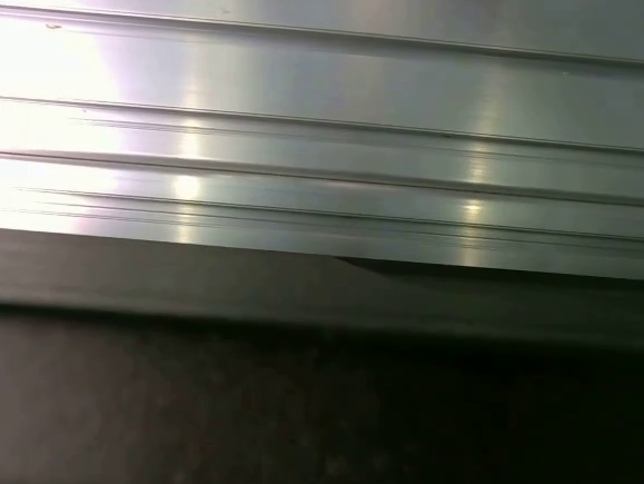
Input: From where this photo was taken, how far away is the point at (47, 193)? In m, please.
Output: Maybe 0.206 meters.
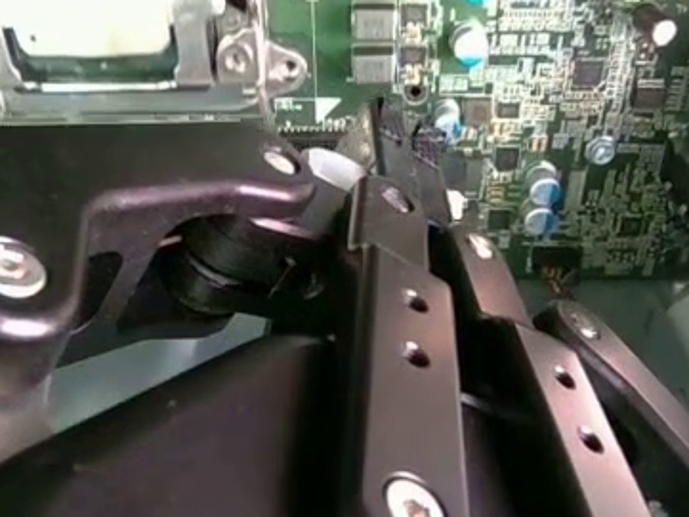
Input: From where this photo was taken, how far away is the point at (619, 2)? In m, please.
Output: Maybe 0.186 meters.
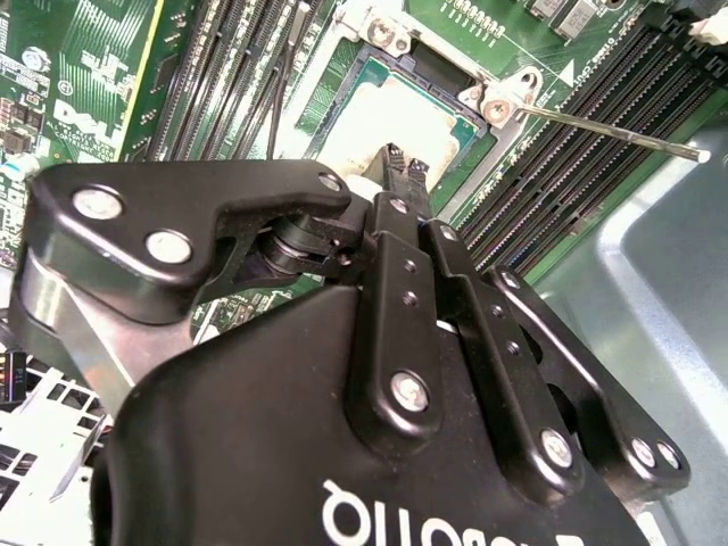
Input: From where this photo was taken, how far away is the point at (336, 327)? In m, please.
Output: Maybe 0.083 meters.
